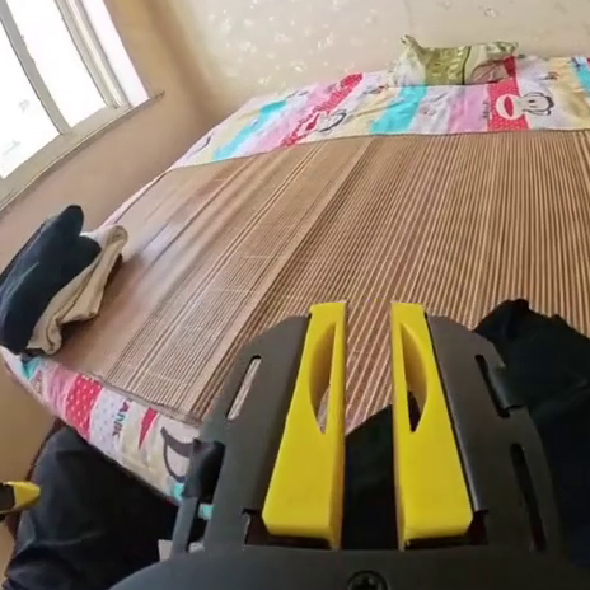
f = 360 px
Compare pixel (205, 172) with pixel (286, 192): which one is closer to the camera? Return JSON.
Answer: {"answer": "pixel (286, 192)"}
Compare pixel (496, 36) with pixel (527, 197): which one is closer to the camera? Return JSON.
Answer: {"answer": "pixel (527, 197)"}
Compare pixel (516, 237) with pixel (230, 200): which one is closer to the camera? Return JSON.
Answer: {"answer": "pixel (516, 237)"}
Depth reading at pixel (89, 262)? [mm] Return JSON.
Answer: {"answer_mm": 1037}
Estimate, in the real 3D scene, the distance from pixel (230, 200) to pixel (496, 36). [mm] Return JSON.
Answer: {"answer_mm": 1522}
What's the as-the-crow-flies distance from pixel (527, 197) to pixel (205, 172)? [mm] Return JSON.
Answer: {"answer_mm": 1237}
